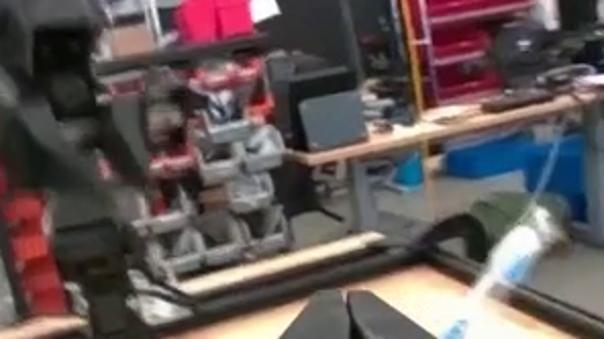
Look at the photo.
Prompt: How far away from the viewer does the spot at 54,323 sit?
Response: The camera is 0.77 meters from the spot at 54,323.

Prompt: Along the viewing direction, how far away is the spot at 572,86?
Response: It's about 2.78 meters away.

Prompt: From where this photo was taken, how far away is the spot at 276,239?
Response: Somewhere near 2.47 meters.

